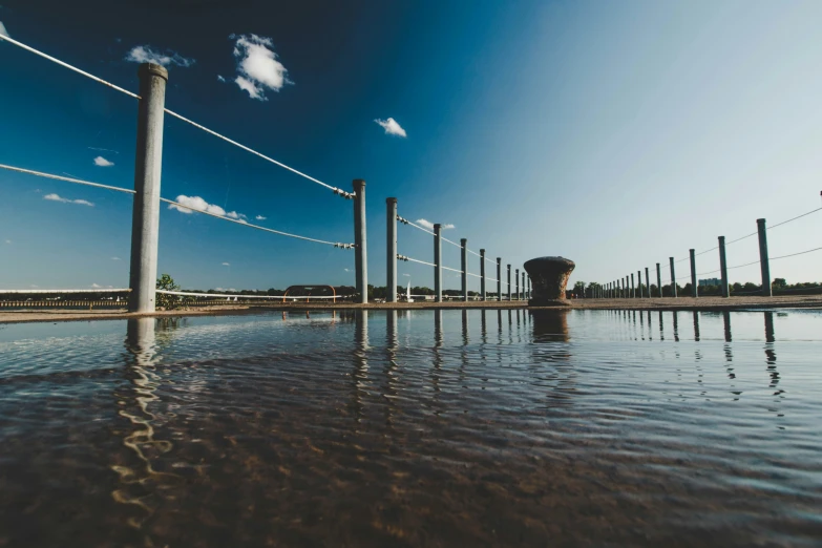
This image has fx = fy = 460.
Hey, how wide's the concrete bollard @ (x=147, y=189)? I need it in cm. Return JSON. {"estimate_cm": 10}
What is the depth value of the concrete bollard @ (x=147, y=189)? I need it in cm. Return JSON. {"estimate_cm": 201}
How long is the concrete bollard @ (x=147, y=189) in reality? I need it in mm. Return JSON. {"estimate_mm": 1090}
